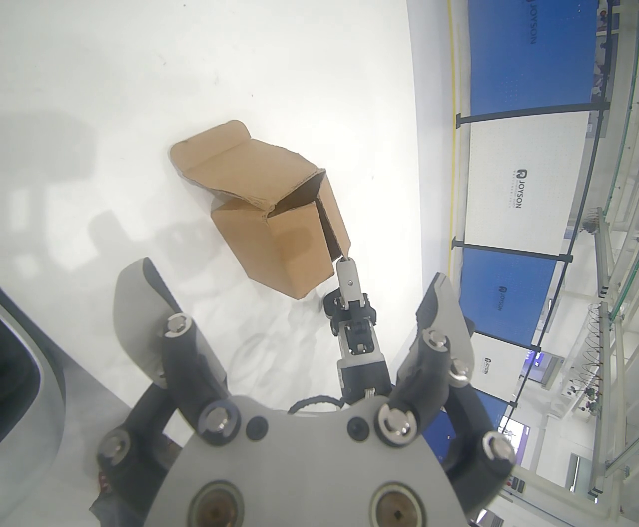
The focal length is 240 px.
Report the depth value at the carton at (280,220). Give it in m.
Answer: about 0.171 m
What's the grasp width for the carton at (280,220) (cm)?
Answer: about 10.3 cm
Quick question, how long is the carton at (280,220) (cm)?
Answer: about 16.3 cm
